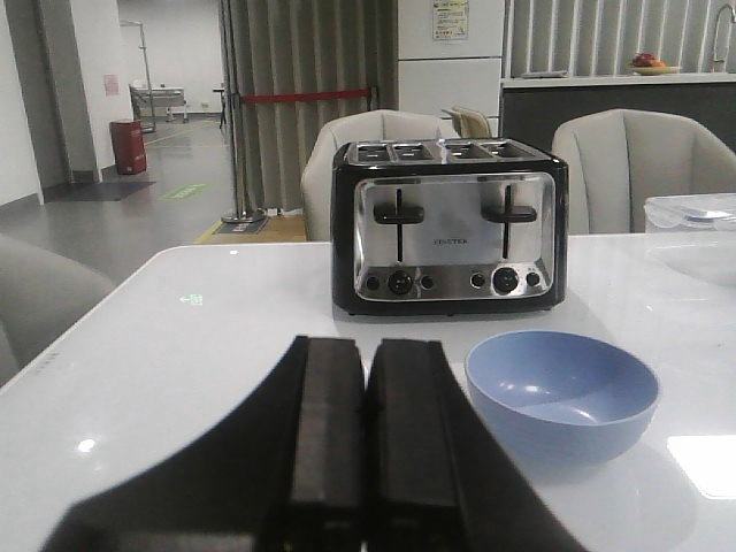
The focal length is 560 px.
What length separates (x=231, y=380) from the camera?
1.665ft

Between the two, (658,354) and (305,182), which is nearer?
(658,354)

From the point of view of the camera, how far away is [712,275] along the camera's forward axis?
71.1 cm

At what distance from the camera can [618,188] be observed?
1361 mm

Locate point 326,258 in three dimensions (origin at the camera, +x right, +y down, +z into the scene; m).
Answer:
(-0.064, 0.011, 0.832)

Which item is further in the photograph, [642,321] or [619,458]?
[642,321]

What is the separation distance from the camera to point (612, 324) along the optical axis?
1.954 ft

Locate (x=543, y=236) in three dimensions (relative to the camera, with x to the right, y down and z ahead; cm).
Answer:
(18.3, -1.5, 59.4)

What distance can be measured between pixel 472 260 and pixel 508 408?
25.8cm

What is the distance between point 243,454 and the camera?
75 millimetres

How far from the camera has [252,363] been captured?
536 millimetres

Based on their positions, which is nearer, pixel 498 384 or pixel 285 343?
pixel 498 384

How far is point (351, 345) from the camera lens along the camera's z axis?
112mm

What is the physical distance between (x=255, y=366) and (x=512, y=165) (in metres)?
0.32

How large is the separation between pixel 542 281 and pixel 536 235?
0.165ft

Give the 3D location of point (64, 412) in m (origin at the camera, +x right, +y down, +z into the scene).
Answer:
(-0.250, 0.133, 0.468)

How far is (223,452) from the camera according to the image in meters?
0.07

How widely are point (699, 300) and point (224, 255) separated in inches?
24.73

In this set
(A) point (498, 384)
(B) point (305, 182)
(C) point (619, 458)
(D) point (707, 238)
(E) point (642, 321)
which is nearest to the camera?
(C) point (619, 458)

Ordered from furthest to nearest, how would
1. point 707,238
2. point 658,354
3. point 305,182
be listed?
point 305,182 → point 707,238 → point 658,354

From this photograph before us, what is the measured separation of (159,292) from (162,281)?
43mm

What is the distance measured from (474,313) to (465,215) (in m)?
0.11

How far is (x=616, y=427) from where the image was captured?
0.34 meters
